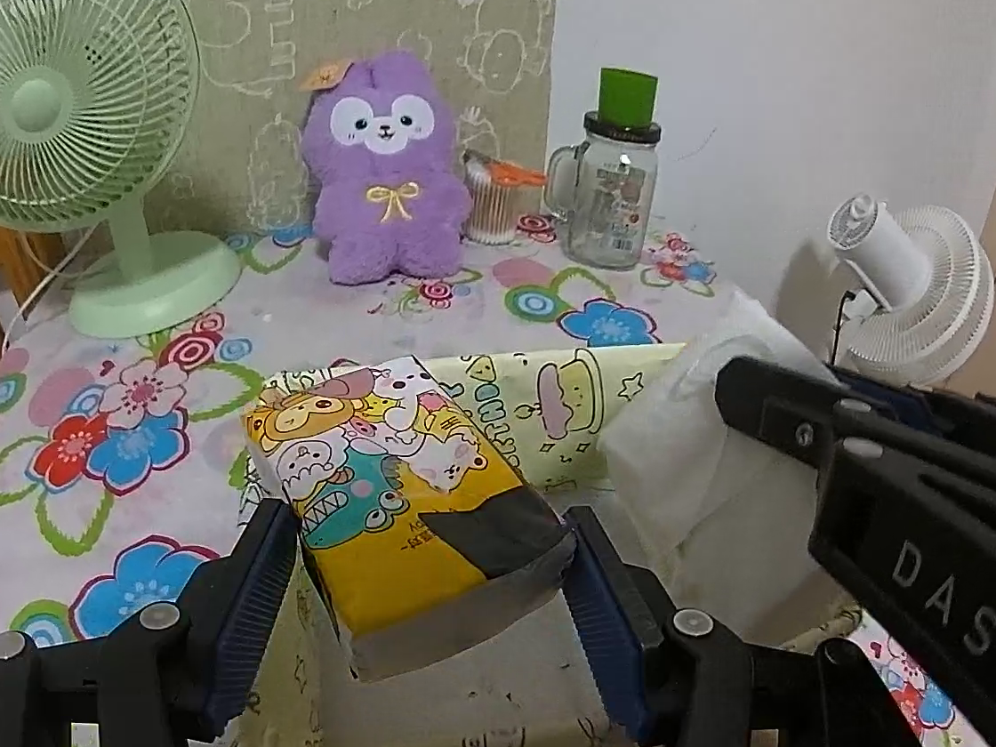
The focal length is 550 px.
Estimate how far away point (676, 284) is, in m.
0.47
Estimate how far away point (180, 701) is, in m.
0.06
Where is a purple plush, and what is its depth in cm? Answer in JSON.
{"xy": [379, 140], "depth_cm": 43.0}
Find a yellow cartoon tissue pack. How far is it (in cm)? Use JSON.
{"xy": [428, 545], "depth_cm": 9.3}
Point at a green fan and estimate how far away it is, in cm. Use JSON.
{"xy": [58, 75], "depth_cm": 24.1}
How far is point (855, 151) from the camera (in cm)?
58.5
